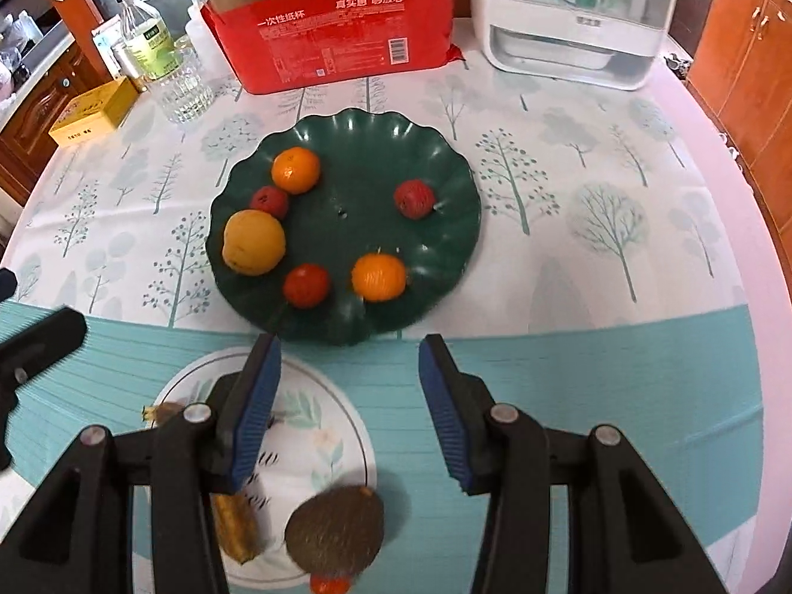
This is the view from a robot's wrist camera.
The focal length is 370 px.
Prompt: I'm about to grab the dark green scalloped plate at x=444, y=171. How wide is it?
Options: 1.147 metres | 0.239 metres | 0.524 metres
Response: 0.239 metres

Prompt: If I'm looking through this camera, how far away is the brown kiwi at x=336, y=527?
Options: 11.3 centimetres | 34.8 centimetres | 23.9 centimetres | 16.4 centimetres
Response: 16.4 centimetres

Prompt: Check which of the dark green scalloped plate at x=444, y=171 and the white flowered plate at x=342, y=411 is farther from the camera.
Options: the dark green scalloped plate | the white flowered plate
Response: the dark green scalloped plate

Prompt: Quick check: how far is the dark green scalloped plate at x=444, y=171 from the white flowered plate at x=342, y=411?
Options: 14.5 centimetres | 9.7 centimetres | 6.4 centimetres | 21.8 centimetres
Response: 21.8 centimetres

